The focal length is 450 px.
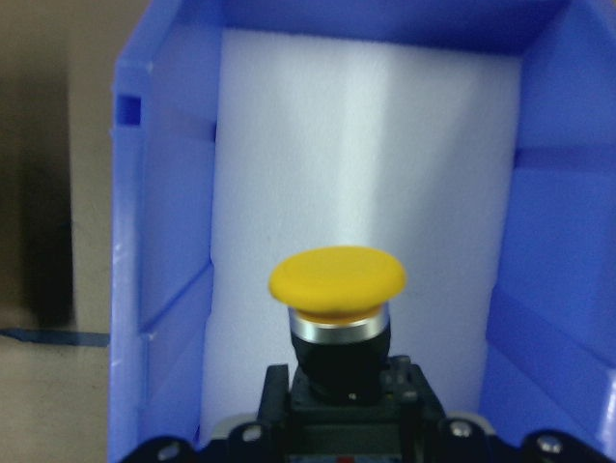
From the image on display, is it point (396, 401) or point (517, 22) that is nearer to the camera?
point (396, 401)

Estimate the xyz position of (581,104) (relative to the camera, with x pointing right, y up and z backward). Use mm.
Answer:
(125, 58, -203)

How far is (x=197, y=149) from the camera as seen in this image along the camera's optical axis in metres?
0.22

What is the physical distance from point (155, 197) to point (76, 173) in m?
0.16

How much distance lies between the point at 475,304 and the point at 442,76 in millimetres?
137

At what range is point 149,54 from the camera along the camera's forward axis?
0.15 metres

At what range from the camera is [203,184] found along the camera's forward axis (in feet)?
0.79

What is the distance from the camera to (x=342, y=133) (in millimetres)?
262

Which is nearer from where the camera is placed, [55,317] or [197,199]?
[197,199]

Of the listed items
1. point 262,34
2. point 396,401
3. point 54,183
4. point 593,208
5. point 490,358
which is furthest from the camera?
point 54,183

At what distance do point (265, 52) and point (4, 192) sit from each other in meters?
0.20

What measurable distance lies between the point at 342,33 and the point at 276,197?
99 millimetres

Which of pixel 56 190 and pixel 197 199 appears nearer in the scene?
pixel 197 199

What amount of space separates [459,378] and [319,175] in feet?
0.51

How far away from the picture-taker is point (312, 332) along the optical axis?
0.13 metres

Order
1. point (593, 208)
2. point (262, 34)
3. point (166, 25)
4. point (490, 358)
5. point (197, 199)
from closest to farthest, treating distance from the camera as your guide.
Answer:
point (166, 25)
point (593, 208)
point (197, 199)
point (262, 34)
point (490, 358)

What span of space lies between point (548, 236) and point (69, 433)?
342 mm

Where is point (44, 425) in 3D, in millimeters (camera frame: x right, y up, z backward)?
(-190, -140, -323)

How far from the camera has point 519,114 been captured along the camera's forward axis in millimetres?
258

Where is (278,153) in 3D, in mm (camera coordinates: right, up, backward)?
(-17, 46, -263)

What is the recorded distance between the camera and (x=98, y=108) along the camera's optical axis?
0.954 ft

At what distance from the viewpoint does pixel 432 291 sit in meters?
0.27

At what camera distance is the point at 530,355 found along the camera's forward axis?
9.12 inches
